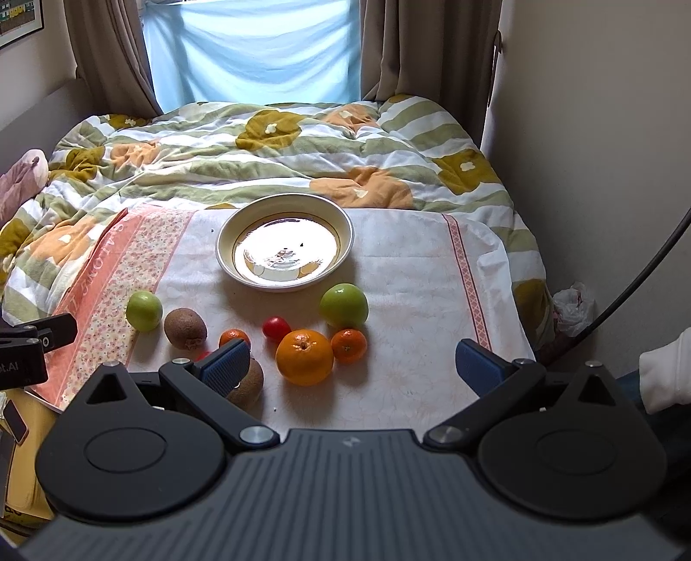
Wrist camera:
Input: Give me the difference in range between the spot at pixel (157,278) and the red tomato at pixel (277,327), the first being farther.
Output: 7.0 centimeters
Input: How far does the camera sit from the small mandarin at pixel (349,344)?
Output: 34.2 centimeters
Input: What's the z-distance of the spot at pixel (226,57) from the camera?
Output: 131.2 centimeters
Input: Identify the one closer to the camera: the spot at pixel (104,259) or the spot at pixel (103,139).
Output: the spot at pixel (104,259)
Input: The spot at pixel (490,222) and the red tomato at pixel (277,327): distance?
Output: 60.8 centimeters
Input: How far is the spot at pixel (490,222) from me, looking through this camera?
Output: 74.6 centimeters
